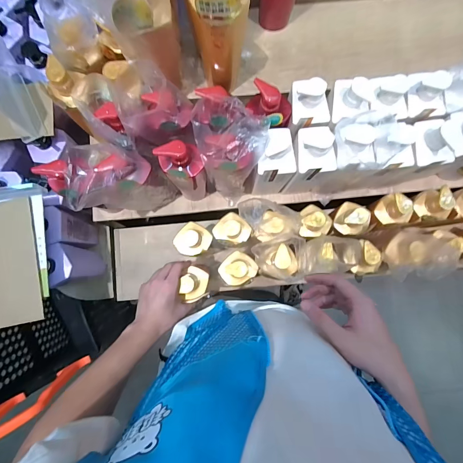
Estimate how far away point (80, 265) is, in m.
0.711
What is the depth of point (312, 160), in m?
0.602
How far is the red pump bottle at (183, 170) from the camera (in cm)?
61.5
